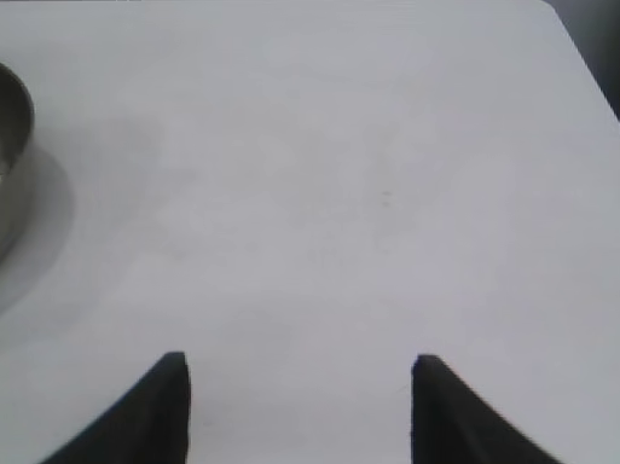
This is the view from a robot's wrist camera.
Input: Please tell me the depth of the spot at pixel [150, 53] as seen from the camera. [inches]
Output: about 23.2 inches
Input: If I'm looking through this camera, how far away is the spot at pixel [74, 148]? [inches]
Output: about 19.6 inches
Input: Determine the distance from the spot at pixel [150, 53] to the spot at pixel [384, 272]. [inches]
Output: about 13.1 inches
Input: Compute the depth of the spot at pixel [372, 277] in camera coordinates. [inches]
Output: about 16.1 inches
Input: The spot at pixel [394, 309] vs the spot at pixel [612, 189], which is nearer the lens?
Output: the spot at pixel [394, 309]
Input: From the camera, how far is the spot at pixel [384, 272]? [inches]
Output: about 16.2 inches
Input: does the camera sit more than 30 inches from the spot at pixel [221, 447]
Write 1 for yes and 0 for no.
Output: 0
